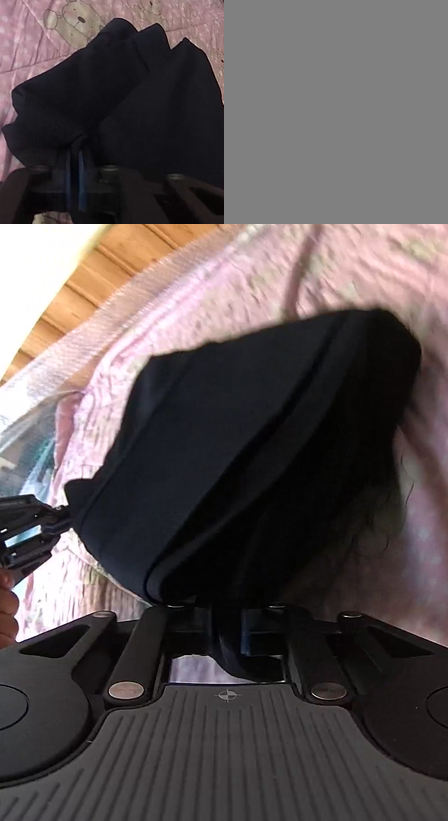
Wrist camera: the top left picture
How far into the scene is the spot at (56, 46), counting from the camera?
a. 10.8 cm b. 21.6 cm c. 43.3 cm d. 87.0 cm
b
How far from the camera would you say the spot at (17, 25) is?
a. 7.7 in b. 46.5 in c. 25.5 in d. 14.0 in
a
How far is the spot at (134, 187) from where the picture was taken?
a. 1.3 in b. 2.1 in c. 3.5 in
c
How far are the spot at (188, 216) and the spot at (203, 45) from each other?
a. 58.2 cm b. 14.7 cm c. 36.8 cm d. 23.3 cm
c
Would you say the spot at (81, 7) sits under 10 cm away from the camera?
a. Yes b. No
b
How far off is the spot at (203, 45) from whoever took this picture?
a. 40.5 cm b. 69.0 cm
a
